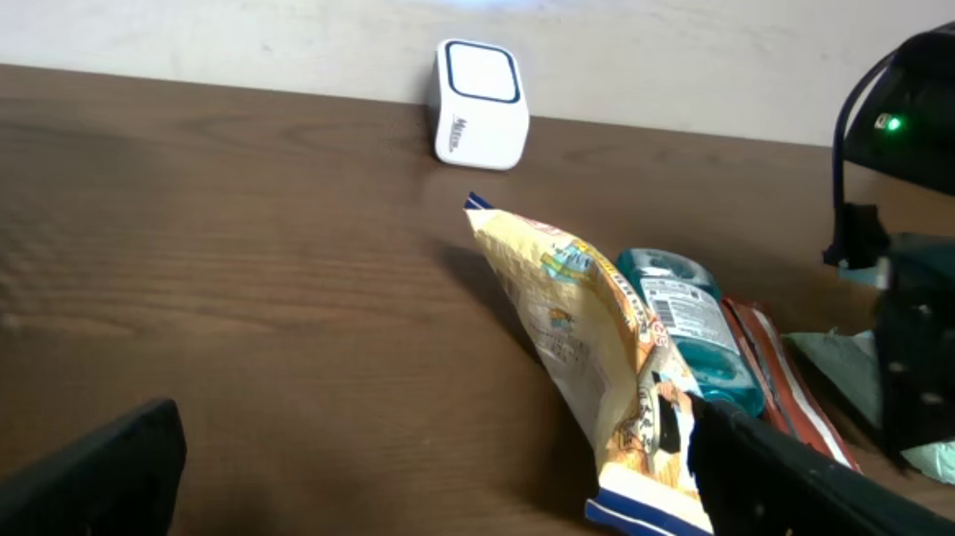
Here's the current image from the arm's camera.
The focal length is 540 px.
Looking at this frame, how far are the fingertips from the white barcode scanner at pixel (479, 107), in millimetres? 433 millimeters
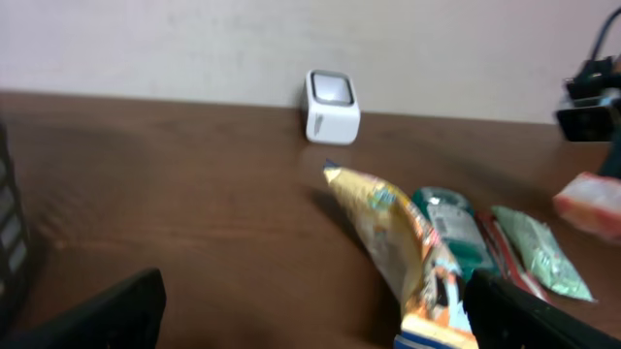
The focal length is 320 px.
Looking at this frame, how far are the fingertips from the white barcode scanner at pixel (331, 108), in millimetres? 436 millimeters
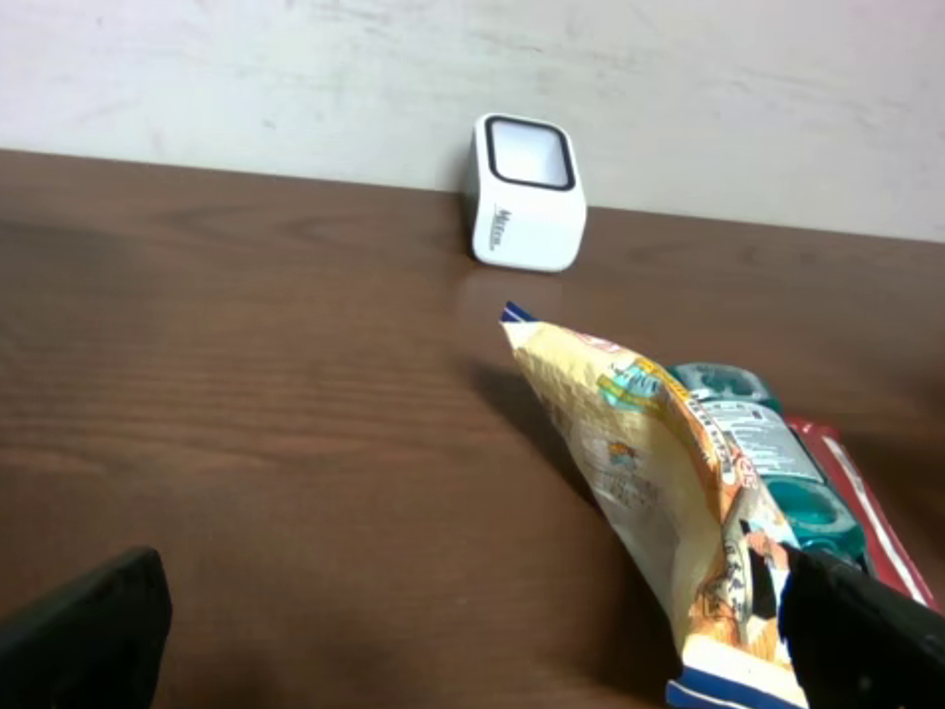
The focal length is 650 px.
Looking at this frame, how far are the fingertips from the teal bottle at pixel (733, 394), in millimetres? 319 millimeters
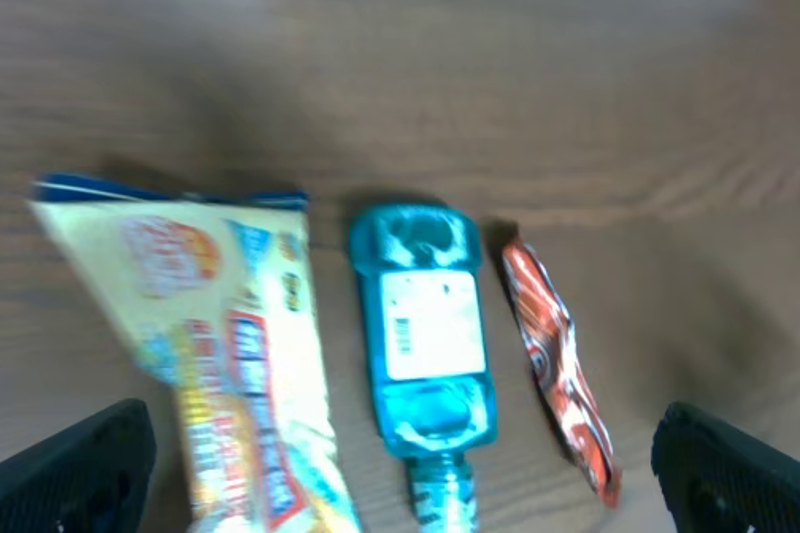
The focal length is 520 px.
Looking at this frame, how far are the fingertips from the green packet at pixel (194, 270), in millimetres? 139 millimeters
